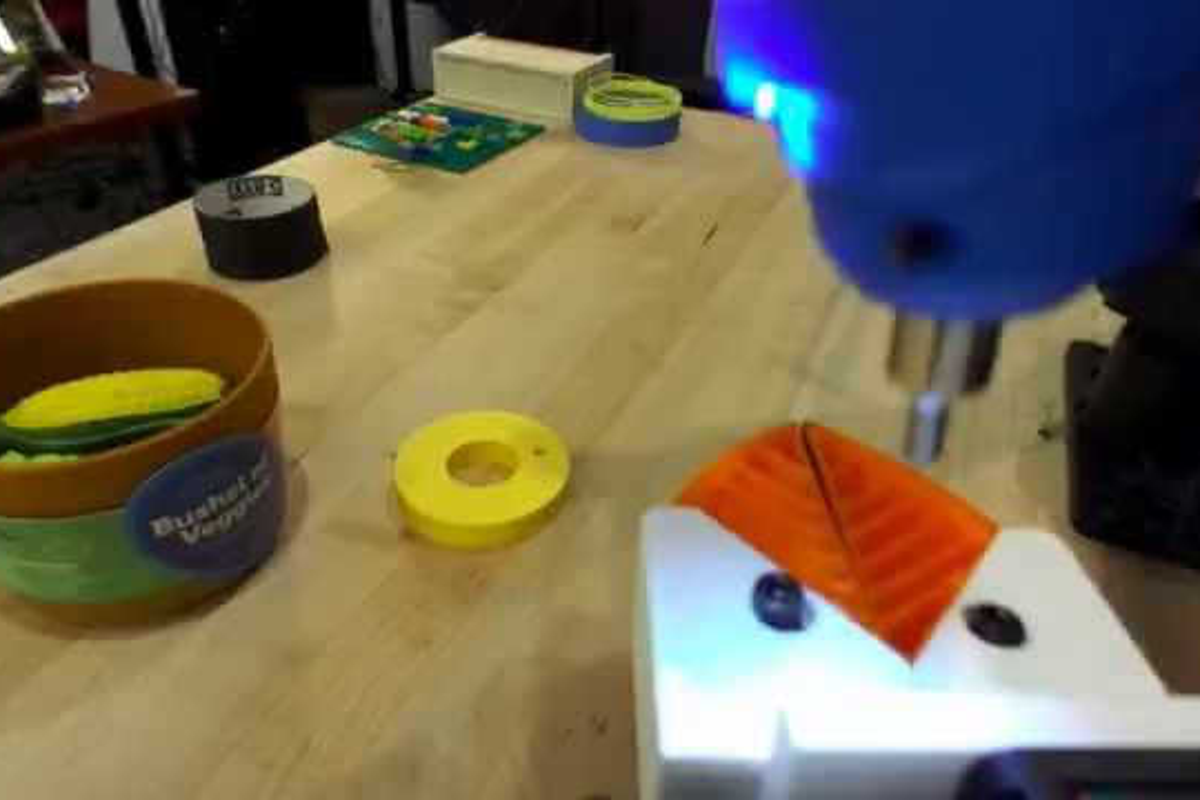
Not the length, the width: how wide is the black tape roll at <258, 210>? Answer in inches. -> around 3.3 in
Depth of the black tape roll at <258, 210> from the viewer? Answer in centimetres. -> around 58.3 cm
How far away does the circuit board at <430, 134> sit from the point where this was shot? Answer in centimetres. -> around 83.9 cm
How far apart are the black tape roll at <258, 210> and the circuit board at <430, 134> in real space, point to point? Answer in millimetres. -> around 299 mm
